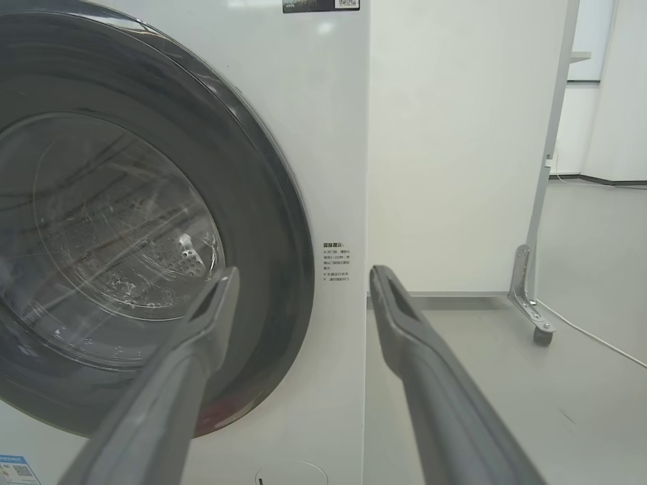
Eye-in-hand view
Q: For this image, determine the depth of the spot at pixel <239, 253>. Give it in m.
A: 0.362 metres.
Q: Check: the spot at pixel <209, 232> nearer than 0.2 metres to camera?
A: Nope.
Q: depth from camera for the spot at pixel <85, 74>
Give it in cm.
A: 29.6 centimetres.
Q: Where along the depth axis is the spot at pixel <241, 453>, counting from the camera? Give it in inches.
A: 18.6 inches.
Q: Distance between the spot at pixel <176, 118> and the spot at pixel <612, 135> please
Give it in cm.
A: 420.6 centimetres.
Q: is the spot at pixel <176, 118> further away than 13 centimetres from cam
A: Yep.
